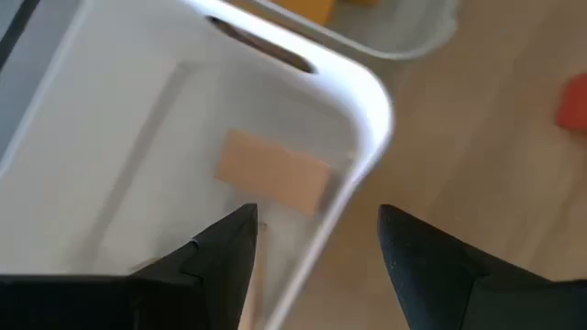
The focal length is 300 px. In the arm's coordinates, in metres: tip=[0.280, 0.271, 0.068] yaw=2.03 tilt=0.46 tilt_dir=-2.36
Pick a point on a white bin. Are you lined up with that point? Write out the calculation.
White bin: at (372, 101)
Where the gripper would land: (331, 209)
Gap right in the picture ≈ 0.020 m
Gap up in the picture ≈ 0.047 m
Picture right, in the arm's axes = (cos(yaw), sin(yaw)) = (cos(2.03), sin(2.03)) = (-0.443, 0.896)
Picture up, in the arm's axes = (-sin(yaw), cos(yaw)) = (-0.896, -0.443)
Move = gap right × picture right + gap up × picture up = 0.020 × (-0.443, 0.896) + 0.047 × (-0.896, -0.443) = (-0.051, -0.003) m
New position = tip + move = (0.280, 0.271) + (-0.051, -0.003) = (0.229, 0.268) m
Length of the move = √((-0.051)² + (-0.003)²) = 0.051 m
Lined up (within 0.02 m)? 0.051 ≥ 0.02, so no
